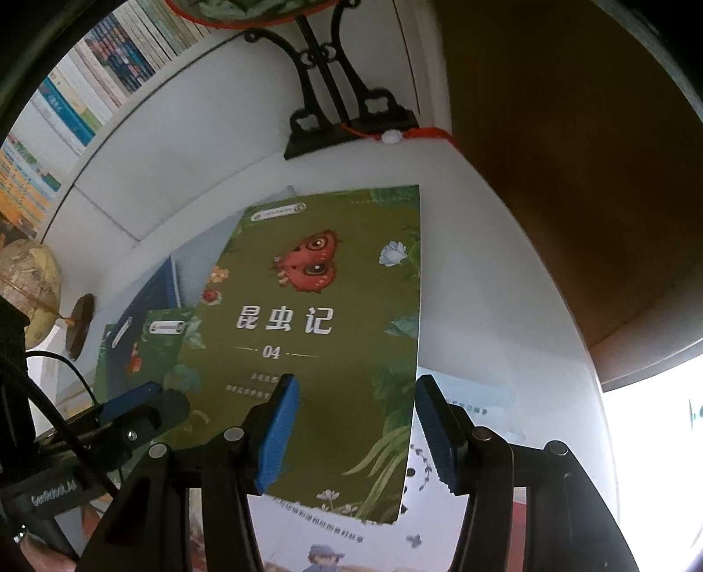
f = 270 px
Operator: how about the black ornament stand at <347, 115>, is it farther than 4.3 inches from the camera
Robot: Yes.
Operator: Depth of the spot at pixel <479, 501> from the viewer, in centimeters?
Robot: About 4.8 centimeters from the camera.
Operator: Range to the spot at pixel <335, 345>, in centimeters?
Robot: 14.3 centimeters or so.
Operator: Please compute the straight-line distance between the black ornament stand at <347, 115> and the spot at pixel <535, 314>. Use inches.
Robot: About 10.4 inches.
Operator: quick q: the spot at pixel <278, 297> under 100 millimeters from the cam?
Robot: No.
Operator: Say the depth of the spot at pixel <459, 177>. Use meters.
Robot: 0.195 meters or so.
